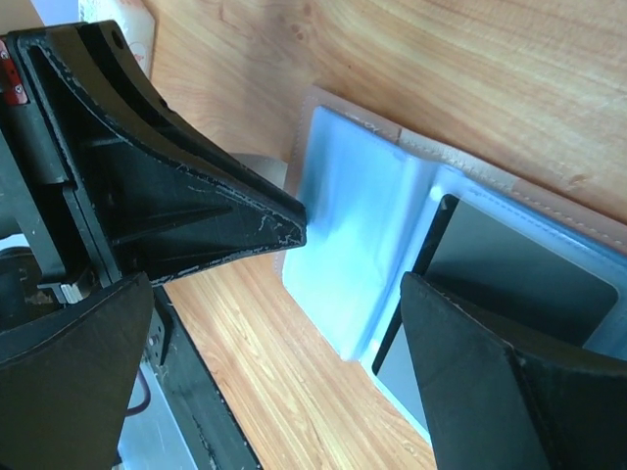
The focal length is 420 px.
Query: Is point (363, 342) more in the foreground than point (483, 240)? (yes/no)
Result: no
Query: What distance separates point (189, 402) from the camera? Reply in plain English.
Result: That's 0.387m.
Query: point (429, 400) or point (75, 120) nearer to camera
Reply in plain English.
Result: Point (429, 400) sits closer.
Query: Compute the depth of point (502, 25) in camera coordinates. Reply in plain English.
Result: Its depth is about 0.125m.
